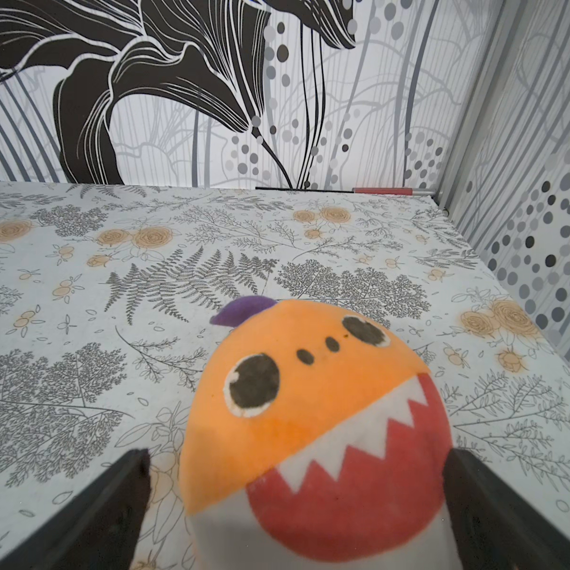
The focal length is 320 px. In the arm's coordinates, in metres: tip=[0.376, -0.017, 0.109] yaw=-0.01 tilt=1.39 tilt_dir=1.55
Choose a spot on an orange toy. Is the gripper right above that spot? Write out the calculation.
Orange toy: at (289, 394)
Going straight down, the gripper lands at: (297, 477)
Error right in the image ≈ -0.003 m
Error up in the image ≈ 0.023 m
Image right, in the arm's axes = (cos(yaw), sin(yaw)) = (cos(-0.01), sin(-0.01)) = (1.000, -0.010)
Image up, in the arm's axes = (-sin(yaw), cos(yaw)) = (0.010, 1.000)
Move = error right * image right + error up * image up = -0.003 * (1.000, -0.010) + 0.023 * (0.010, 1.000) = (-0.003, 0.023) m
Goal = tip + move = (0.376, -0.017) + (-0.003, 0.023) = (0.373, 0.006) m
Distance to move = sqrt((-0.003)^2 + 0.023^2) = 0.023 m
Lined up (within 0.02 m)? 0.023 >= 0.02, so no
